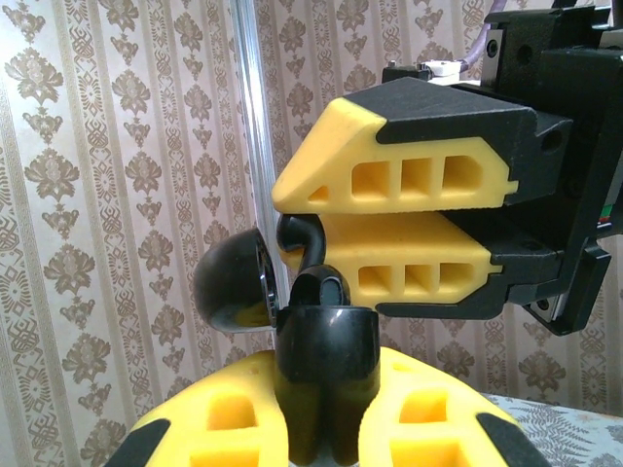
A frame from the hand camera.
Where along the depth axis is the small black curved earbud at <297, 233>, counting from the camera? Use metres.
0.108 metres
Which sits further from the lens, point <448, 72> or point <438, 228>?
point <448, 72>
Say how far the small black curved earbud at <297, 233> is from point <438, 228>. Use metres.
0.046 metres
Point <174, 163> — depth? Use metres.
0.700 metres
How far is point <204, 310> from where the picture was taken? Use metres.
0.077 metres
